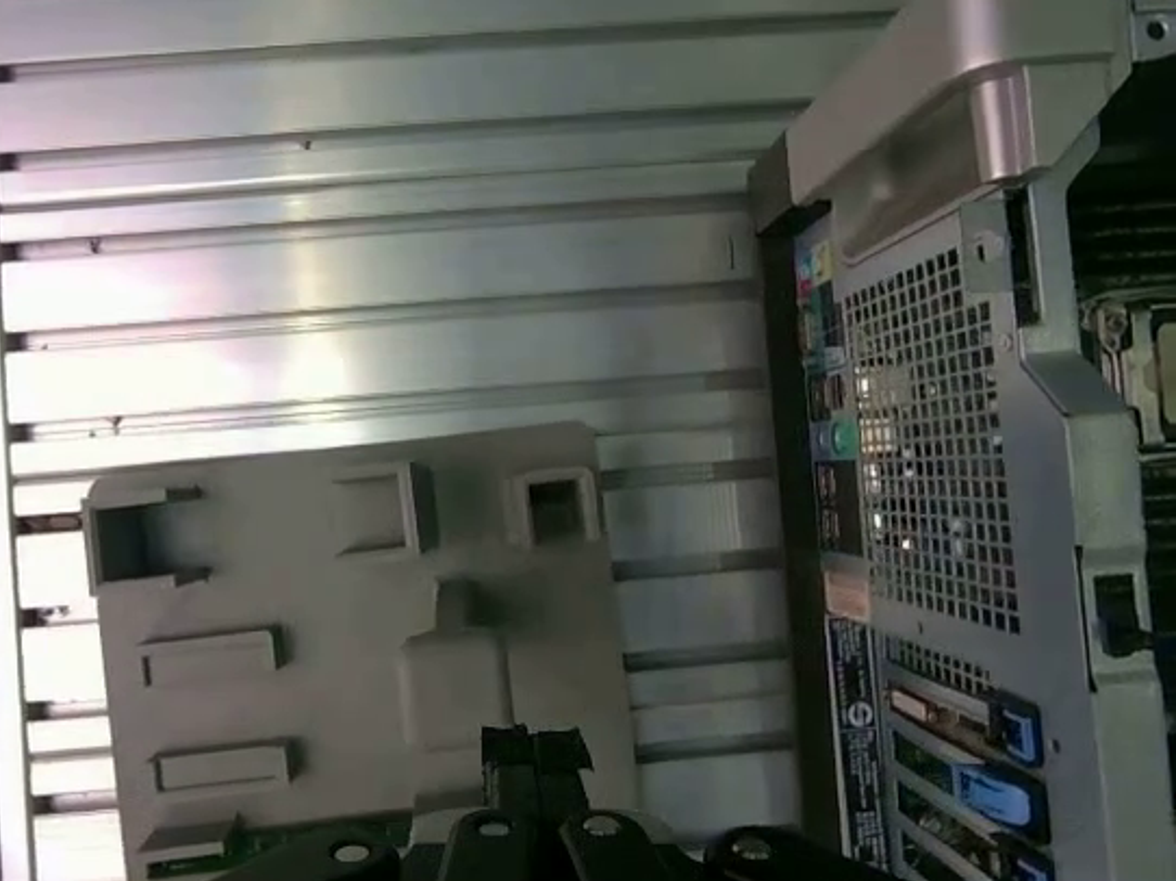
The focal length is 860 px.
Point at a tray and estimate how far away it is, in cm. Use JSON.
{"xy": [330, 621], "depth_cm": 36.0}
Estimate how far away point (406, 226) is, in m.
0.376
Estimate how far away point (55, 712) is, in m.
0.368
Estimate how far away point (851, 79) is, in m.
0.271
